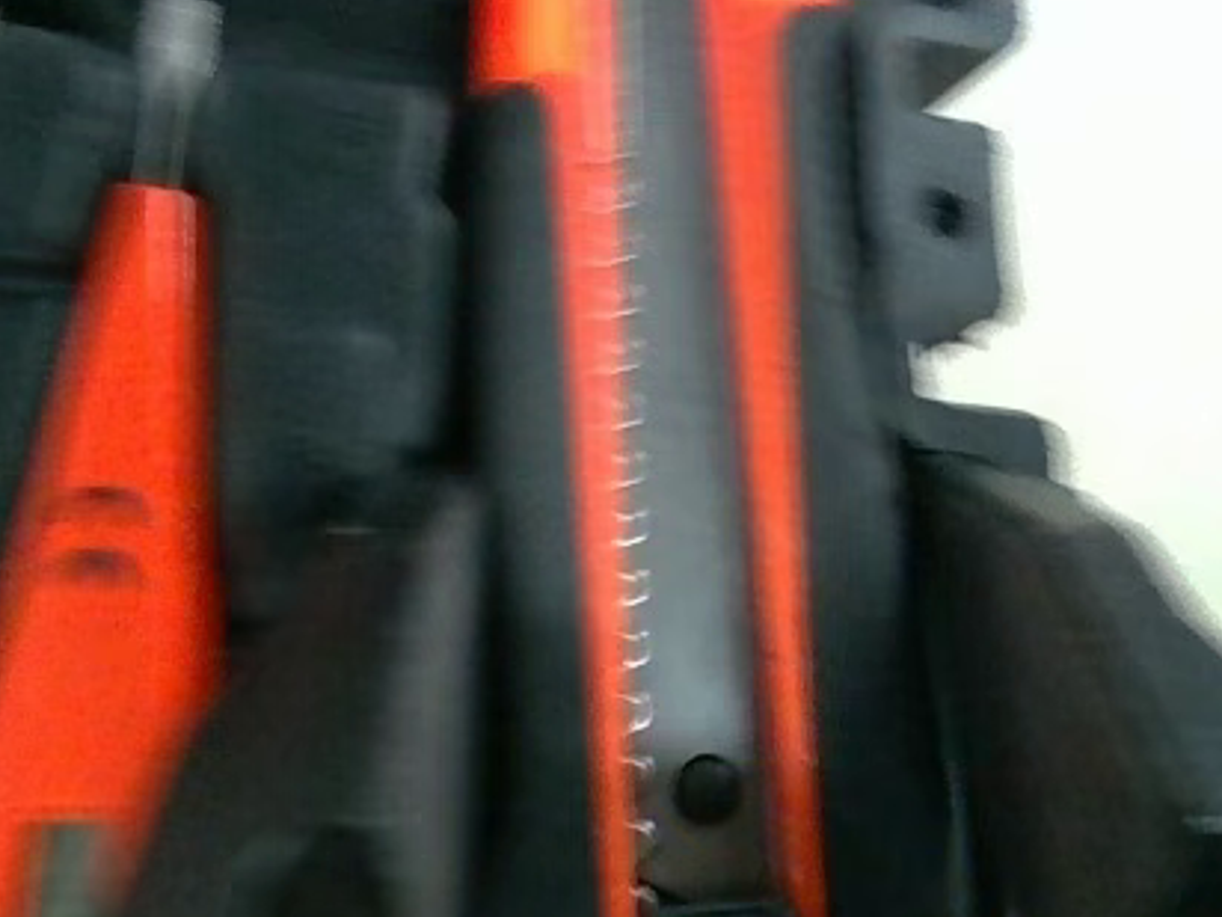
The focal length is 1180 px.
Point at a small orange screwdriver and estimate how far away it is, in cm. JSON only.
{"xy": [78, 692], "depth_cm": 7.9}
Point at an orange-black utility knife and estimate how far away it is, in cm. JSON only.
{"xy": [689, 461], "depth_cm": 9.6}
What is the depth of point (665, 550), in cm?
9.4
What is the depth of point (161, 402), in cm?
8.5
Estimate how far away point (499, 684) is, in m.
0.090
